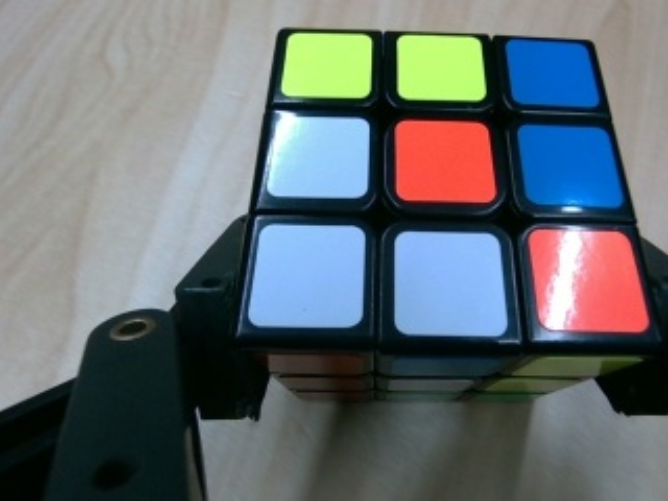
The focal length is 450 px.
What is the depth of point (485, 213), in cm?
6.9
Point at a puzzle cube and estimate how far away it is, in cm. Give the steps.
Pixel: (447, 188)
Opposite edges: (250, 214), (634, 218)
Span in pixels = sqrt((634 - 250)^2 + (218 - 214)^2) = 384 px
Physical span ≈ 5.9 cm
Distance from the camera = focal length * physical span / span in pixels = 450 * 5.9 / 384 = 6.9 cm
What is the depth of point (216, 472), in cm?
10.1
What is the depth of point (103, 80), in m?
0.147
